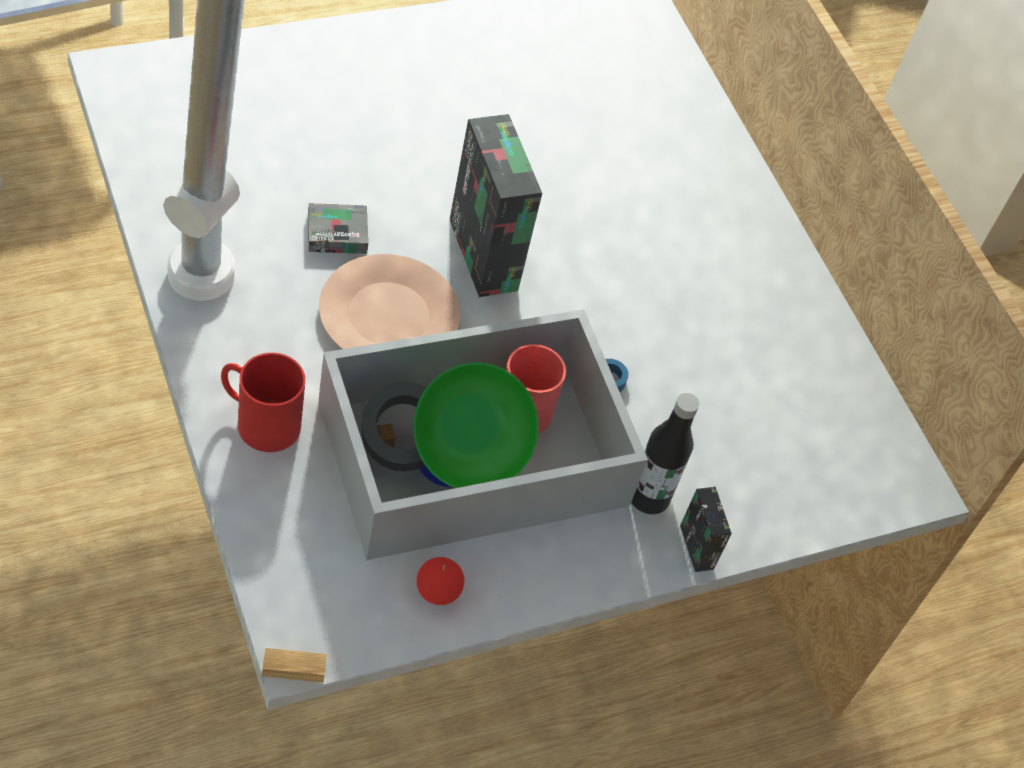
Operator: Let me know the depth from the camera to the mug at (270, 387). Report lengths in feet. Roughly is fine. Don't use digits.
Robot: eight feet
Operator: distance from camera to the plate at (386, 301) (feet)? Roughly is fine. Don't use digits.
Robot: eight feet
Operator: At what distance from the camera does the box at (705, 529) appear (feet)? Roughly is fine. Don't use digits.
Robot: seven feet
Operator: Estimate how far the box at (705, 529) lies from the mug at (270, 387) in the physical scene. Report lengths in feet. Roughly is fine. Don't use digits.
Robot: two feet
